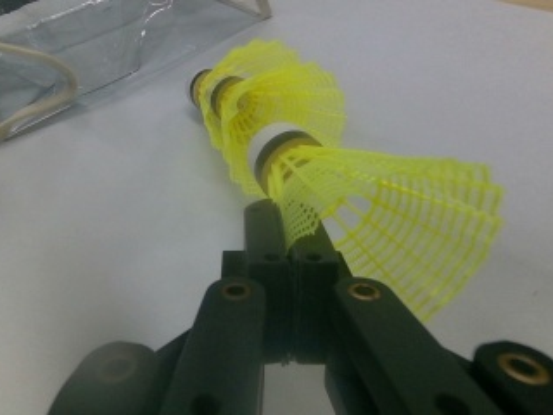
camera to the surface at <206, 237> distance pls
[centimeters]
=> about 17.9 cm
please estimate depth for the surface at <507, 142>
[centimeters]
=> about 20.6 cm
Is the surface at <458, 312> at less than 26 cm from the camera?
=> yes
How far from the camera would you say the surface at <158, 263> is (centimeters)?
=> about 17.1 cm
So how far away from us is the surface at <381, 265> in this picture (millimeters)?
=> about 150 mm
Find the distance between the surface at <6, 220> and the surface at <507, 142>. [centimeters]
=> about 27.4 cm
